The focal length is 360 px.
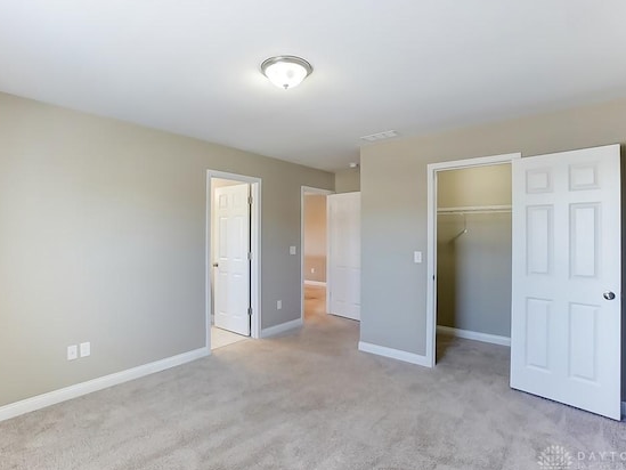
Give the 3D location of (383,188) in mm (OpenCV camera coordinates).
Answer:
(796, -525, 4132)

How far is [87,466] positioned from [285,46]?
8.82 ft

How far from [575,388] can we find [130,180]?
4176 mm

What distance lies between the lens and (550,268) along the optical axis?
304cm

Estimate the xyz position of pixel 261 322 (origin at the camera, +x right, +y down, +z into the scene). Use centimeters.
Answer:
(-68, 115, 475)

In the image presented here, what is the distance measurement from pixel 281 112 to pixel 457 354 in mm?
3261

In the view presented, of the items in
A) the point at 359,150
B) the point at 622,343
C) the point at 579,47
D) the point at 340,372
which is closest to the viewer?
the point at 579,47

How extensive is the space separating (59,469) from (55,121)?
2499 mm

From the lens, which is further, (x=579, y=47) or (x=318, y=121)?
(x=318, y=121)

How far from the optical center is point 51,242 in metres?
2.84

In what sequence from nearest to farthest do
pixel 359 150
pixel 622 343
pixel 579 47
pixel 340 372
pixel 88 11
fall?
pixel 88 11 → pixel 579 47 → pixel 622 343 → pixel 340 372 → pixel 359 150

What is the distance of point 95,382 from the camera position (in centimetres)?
309

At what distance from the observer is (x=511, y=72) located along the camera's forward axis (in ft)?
7.77

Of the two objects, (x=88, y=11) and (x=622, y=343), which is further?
(x=622, y=343)

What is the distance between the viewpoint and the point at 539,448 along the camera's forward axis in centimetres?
236

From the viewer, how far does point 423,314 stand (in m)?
3.86

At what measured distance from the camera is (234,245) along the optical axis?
4.89 meters

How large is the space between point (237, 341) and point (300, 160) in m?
2.58

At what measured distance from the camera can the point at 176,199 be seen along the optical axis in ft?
12.3

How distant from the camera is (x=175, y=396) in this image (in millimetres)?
3015

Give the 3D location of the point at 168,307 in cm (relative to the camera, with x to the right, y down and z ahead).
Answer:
(-150, 75, 368)

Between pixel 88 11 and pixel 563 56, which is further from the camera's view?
pixel 563 56

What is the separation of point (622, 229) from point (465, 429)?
1.91 m
